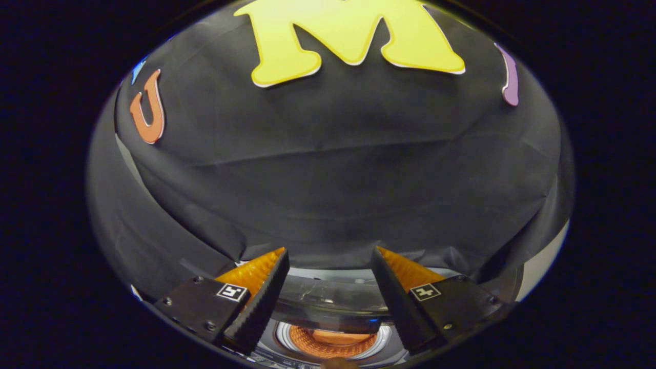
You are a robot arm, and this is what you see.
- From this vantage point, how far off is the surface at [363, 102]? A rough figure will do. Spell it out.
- two hundred forty-five millimetres
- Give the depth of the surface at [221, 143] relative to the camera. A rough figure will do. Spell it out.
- three hundred twenty-six millimetres
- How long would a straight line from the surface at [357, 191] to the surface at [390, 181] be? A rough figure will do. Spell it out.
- eighty-five millimetres
